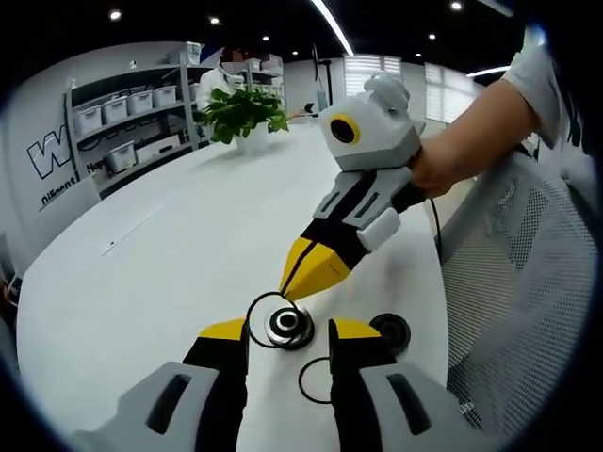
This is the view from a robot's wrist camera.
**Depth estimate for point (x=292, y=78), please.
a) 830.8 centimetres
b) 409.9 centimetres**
b

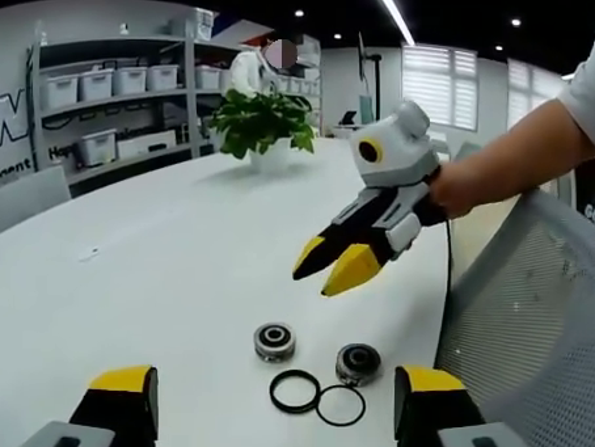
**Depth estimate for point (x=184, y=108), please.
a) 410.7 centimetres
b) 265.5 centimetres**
b

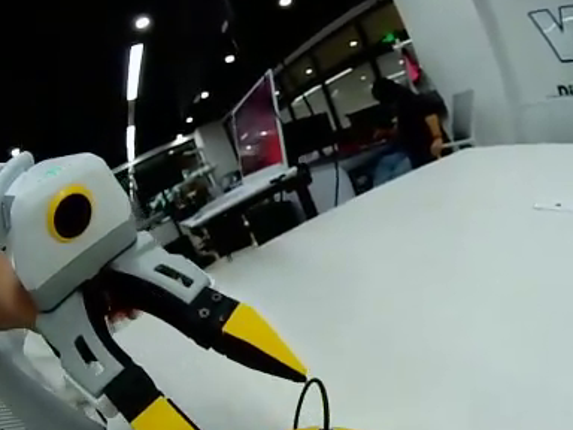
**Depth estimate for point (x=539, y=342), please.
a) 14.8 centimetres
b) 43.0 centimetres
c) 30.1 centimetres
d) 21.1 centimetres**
a

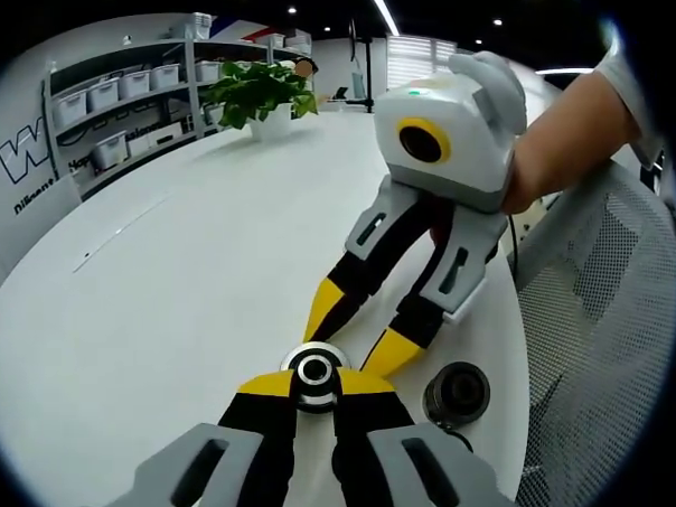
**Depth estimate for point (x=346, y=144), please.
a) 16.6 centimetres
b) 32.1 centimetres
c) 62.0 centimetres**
c

